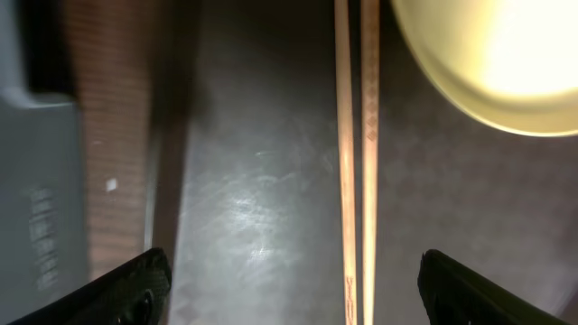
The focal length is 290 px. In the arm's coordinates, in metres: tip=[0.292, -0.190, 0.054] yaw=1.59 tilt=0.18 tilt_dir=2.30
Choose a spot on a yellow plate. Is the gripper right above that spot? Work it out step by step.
Yellow plate: at (494, 46)
Spot straight below the gripper: (273, 187)
Offset right in the image ≈ 0.103 m
Offset up in the image ≈ 0.071 m
Image right, in the arm's axes = (cos(yaw), sin(yaw)) = (cos(1.59), sin(1.59)) = (-0.019, 1.000)
Image up, in the arm's axes = (-sin(yaw), cos(yaw)) = (-1.000, -0.019)
Move = offset right × image right + offset up × image up = 0.103 × (-0.019, 1.000) + 0.071 × (-1.000, -0.019) = (-0.073, 0.102) m
New position = tip + move = (0.292, -0.190) + (-0.073, 0.102) = (0.219, -0.088) m
Distance to move = √((-0.073)² + 0.102²) = 0.125 m
Lined up (within 0.02 m)? 0.125 ≥ 0.02, so no
